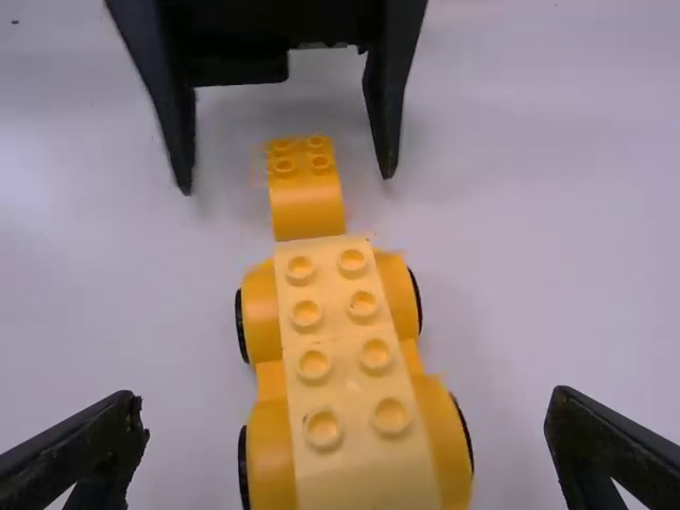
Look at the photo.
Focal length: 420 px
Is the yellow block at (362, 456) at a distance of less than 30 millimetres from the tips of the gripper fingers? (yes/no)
Yes.
